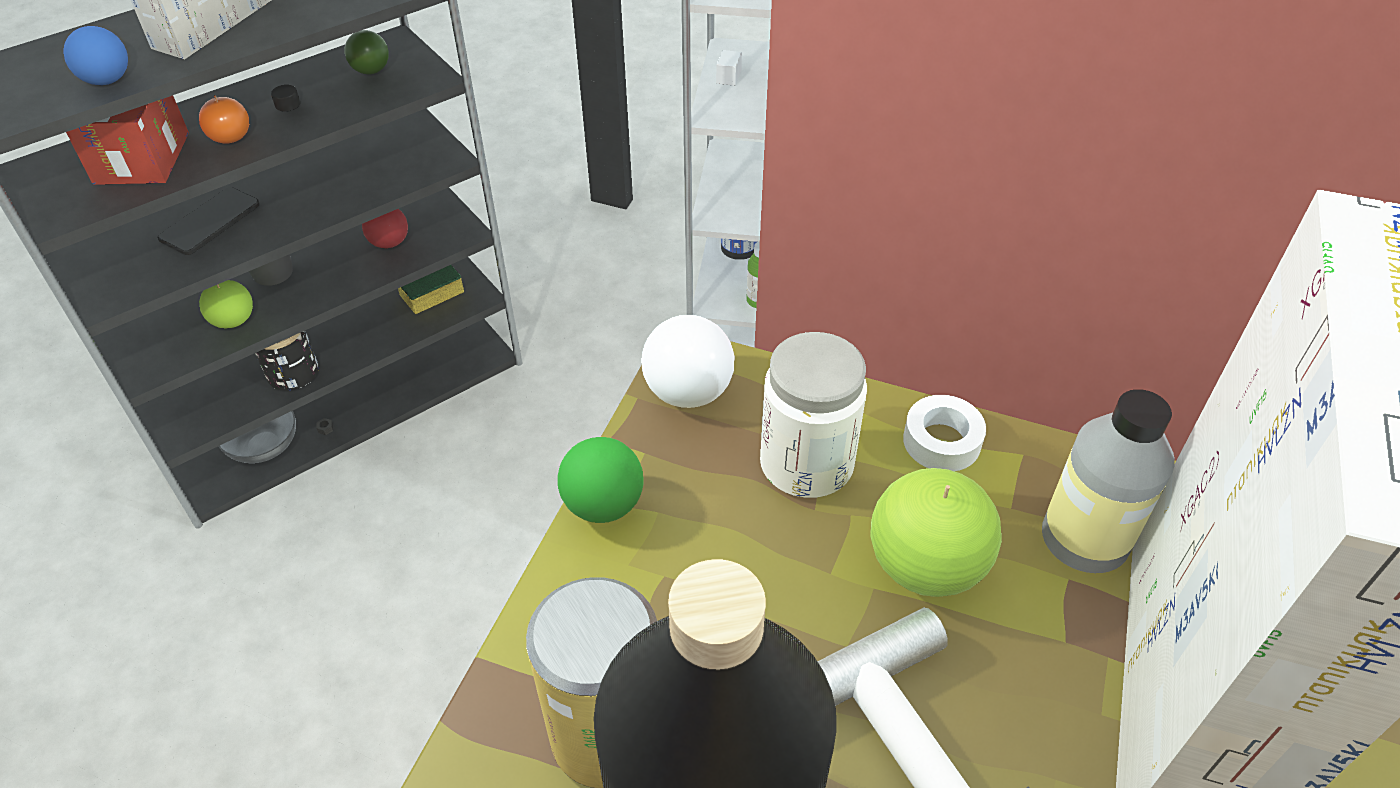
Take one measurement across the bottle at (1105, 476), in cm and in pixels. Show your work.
Physical size ≈ 5.6 cm
Edge pixels: (1068, 458), (1156, 502)
Size in pixels = √((1156 − 1068)² + (502 − 458)²) = 98 px
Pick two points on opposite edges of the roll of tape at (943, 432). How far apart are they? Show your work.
Physical size ≈ 5.4 cm
Edge pixels: (905, 425), (983, 440)
Size in pixels = √((983 − 905)² + (440 − 425)²) = 79 px
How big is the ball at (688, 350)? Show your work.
Physical size ≈ 6.4 cm
Edge pixels: (688, 315), (688, 407)
Size in pixels = 407 − 315 = 92 px
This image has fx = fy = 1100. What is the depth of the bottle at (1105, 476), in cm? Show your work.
Distance = focal length × physical size / size in pixels = 1100 × 5.6 / 98 = 62.9 cm
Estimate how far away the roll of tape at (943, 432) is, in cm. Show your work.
Distance = focal length × physical size / size in pixels = 1100 × 5.4 / 79 = 75.2 cm
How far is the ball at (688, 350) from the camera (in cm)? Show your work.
Distance = focal length × physical size / size in pixels = 1100 × 6.4 / 92 = 76.5 cm
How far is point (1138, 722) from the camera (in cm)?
59.8
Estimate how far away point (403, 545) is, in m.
1.812
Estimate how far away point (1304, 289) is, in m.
0.489
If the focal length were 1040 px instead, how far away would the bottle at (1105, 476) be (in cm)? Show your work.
Distance = focal length × physical size / size in pixels = 1040 × 5.6 / 98 = 59.4 cm
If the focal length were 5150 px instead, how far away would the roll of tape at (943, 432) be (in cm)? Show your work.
Distance = focal length × physical size / size in pixels = 5150 × 5.4 / 79 = 352.0 cm
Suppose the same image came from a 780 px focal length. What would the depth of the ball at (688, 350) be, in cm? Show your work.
Distance = focal length × physical size / size in pixels = 780 × 6.4 / 92 = 54.3 cm
